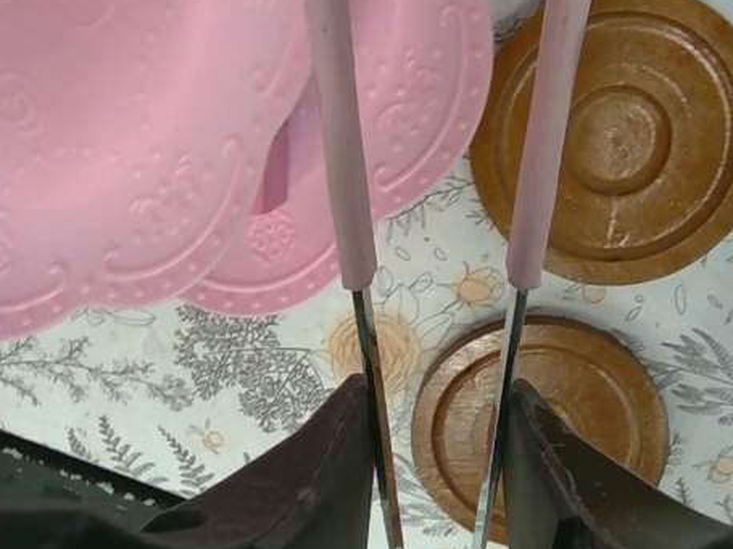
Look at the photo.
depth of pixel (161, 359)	32.9 cm
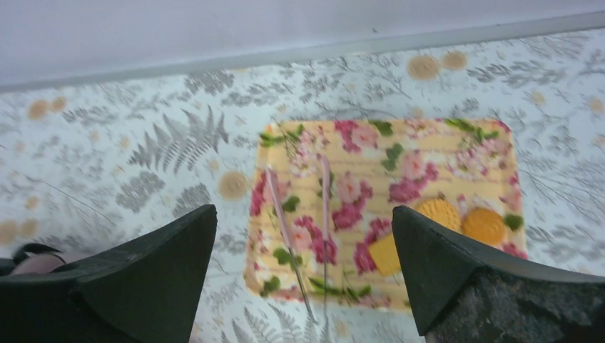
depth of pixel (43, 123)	49.7 cm
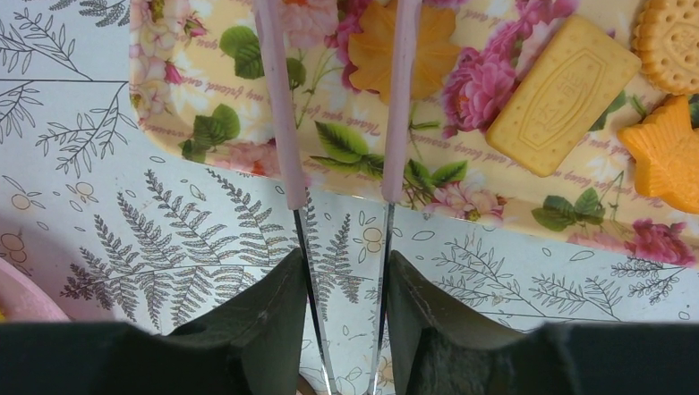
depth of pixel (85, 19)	15.9 cm
